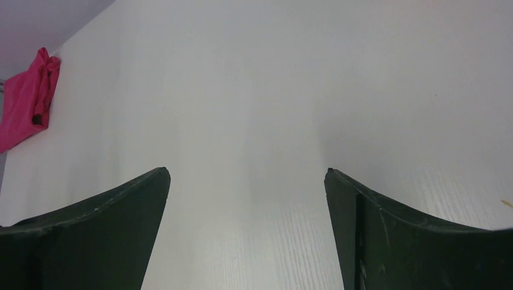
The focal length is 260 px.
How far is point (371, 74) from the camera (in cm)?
25.7
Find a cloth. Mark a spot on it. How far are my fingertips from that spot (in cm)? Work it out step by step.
Where the fingertips would meet: pixel (243, 175), depth ≈ 14.9 cm
Cloth: pixel (29, 87), depth ≈ 62.0 cm
Forward = object depth − fingertip depth = 62.0 − 14.9 = 47.1 cm
Right of the fingertips ≈ -53.7 cm
Down from the fingertips ≈ -15.3 cm
Straight-line distance = √(forward² + right² + down²) = √(47.1² + (-53.7)² + (-15.3)²) = 73.0 cm
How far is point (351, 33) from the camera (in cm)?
27.6
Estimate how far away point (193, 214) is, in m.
0.326
